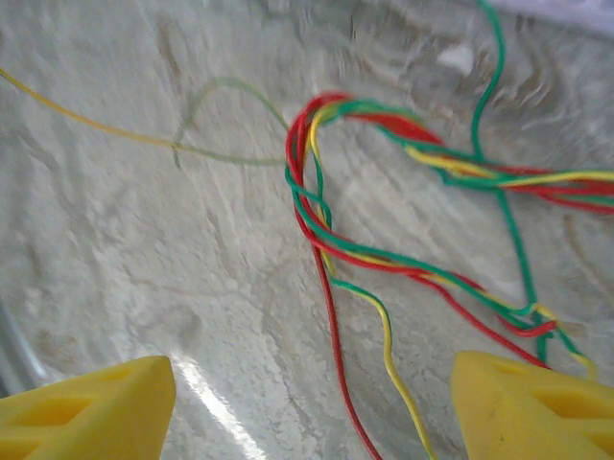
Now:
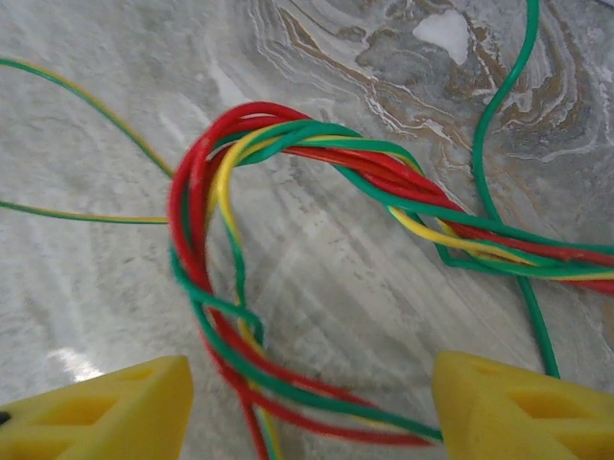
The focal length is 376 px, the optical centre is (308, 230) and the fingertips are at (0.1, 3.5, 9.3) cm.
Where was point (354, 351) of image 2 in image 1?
[388, 241]
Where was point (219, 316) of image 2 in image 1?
[306, 200]
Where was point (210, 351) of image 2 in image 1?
[298, 217]
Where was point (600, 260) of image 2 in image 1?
[538, 171]
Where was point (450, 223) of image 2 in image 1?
[443, 157]
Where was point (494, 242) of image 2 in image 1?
[471, 164]
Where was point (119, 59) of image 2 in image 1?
[263, 87]
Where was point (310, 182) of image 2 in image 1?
[365, 147]
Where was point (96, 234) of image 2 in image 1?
[244, 176]
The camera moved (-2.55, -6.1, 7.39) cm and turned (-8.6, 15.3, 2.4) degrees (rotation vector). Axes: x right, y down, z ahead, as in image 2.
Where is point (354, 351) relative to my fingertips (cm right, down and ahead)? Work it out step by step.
In image 1: (388, 241)
Lens distortion: small
Corrected for the turn = (388, 241) rotated by (8.6, -15.3, -2.4) degrees = (286, 183)
Shift in y = 183 - 351 = -168 px
Pixels from centre = 183 - 230 = -47 px
Depth = (focal length × move down - pixels from centre × move ahead) / shift = (376 × (-6.1) - (-47) × 7.39) / (-168) = (-2293.6 - (-347.33)) / (-168) = -1946.27 / (-168) = 11.6 cm
Right of the camera = (x - centre x) × depth / focal length = (354 - 308) × 11.6 / 376 = 1.4 cm
Down from the camera = (y - centre y) × depth / focal length = (351 - 230) × 11.6 / 376 = 3.7 cm
From the fingertips = (right, down, depth) - fingertips = (1.4, 3.7, 11.6) - (0.1, 3.5, 9.3) = (1.3, 0.2, 2.3) cm
Between the fingers? no
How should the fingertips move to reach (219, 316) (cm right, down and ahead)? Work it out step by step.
In image 1: (306, 200)
Lens distortion: small
Corrected for the turn = (306, 200) rotated by (8.6, -15.3, -2.4) degrees = (199, 142)
Shift in y = 142 - 316 = -174 px
Pixels from centre = 142 - 230 = -88 px
Depth = (focal length × move down - pixels from centre × move ahead) / shift = (376 × (-6.1) - (-88) × 7.39) / (-174) = (-2293.6 - (-650.32)) / (-174) = -1643.28 / (-174) = 9.4 cm
Right of the camera = (x - centre x) × depth / focal length = (219 - 308) × 9.4 / 376 = -2.2 cm
Down from the camera = (y - centre y) × depth / focal length = (316 - 230) × 9.4 / 376 = 2.1 cm
From the fingertips = (right, down, depth) - fingertips = (-2.2, 2.1, 9.4) - (0.1, 3.5, 9.3) = (-2.3, -1.4, 0.1) cm
Between the fingers? maybe
